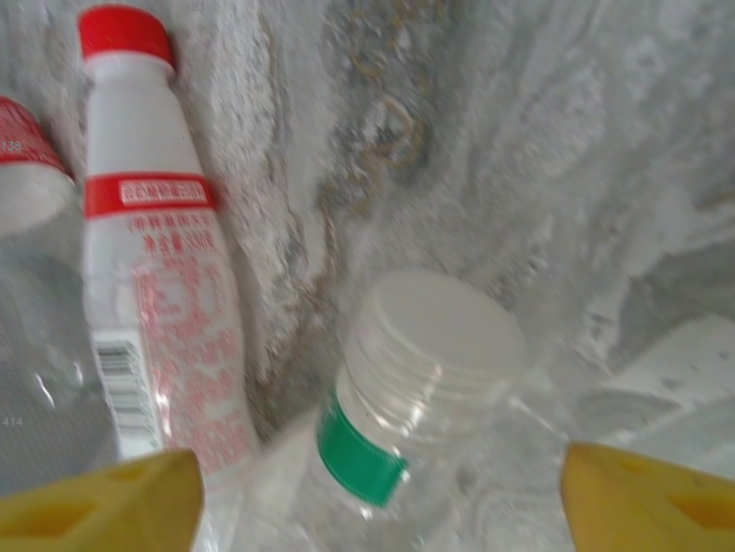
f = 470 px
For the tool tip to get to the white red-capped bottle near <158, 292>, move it 0.075m left, 0.003m up and 0.076m forward.
